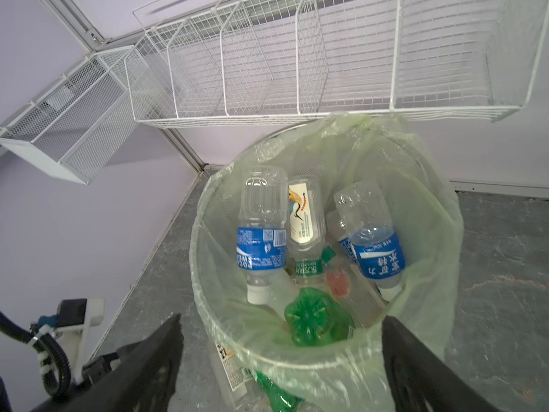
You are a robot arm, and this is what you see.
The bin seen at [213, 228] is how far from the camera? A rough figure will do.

30 centimetres.

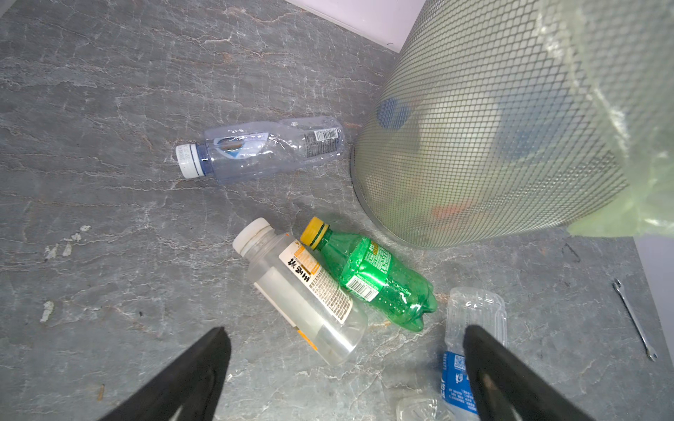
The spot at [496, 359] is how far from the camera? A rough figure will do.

7 centimetres.

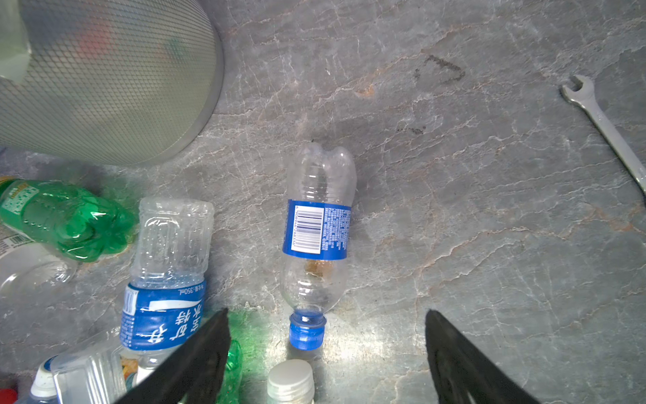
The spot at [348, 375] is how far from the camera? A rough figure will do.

22 centimetres.

